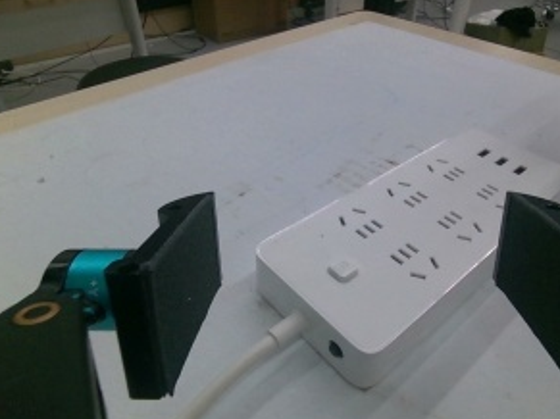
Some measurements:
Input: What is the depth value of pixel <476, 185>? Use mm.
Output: 261 millimeters.
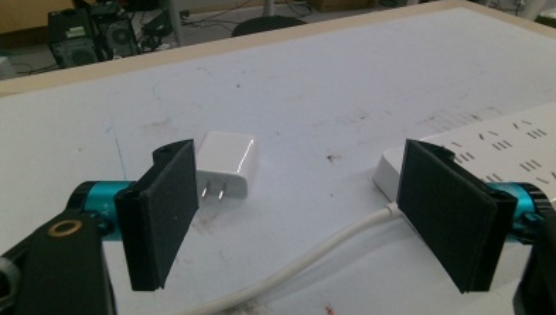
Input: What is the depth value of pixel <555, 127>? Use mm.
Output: 277 millimeters.
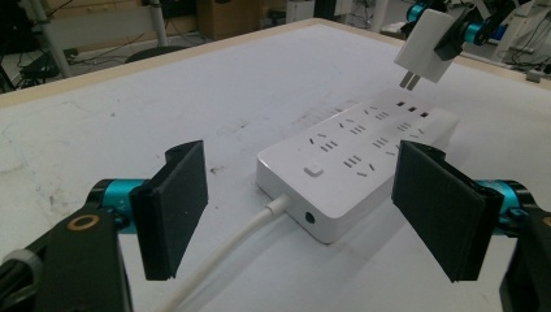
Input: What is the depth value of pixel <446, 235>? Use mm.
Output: 80 millimeters.
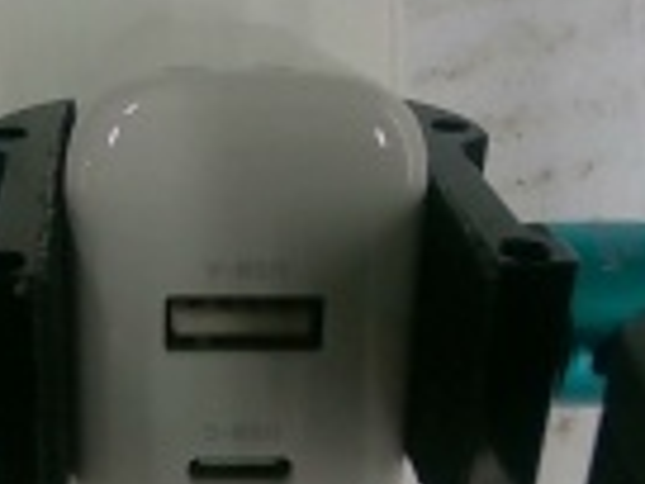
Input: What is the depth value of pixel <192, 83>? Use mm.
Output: 94 millimeters.
